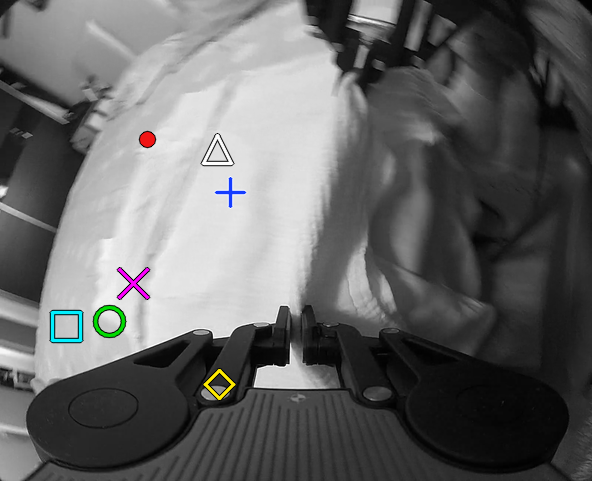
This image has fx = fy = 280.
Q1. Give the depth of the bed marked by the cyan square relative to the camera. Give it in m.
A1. 0.554

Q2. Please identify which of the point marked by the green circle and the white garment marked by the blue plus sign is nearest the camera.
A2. white garment marked by the blue plus sign

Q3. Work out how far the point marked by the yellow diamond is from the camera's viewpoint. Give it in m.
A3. 0.063

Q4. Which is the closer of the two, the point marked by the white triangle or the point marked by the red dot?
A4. point marked by the white triangle

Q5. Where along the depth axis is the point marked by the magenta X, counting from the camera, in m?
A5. 0.337

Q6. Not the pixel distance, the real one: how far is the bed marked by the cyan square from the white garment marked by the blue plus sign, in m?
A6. 0.699

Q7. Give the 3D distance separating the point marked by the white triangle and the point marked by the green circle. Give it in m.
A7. 0.326

